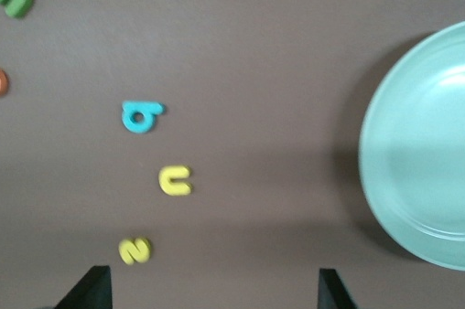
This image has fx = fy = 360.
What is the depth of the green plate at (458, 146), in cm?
28.6
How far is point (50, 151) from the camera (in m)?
0.303
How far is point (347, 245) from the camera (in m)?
0.309
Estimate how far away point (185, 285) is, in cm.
31.9
